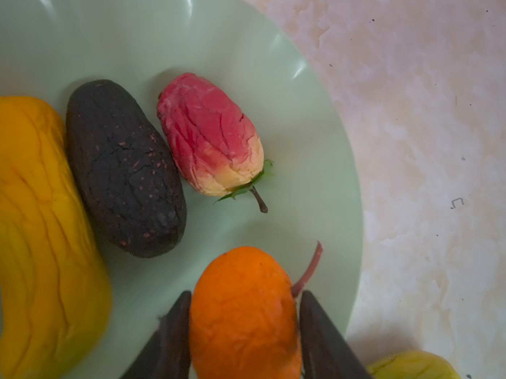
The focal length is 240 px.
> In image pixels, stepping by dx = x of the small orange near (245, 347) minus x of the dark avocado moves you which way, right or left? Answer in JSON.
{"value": "right"}
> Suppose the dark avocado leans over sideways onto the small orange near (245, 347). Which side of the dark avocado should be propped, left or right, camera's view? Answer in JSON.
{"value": "right"}
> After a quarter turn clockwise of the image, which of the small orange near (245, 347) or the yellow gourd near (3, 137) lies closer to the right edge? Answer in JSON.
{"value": "the yellow gourd"}
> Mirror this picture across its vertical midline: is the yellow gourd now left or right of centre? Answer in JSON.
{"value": "right"}
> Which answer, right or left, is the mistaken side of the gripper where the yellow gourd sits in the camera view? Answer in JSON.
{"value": "right"}
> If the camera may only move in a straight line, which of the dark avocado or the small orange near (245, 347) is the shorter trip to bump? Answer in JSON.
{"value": "the small orange"}
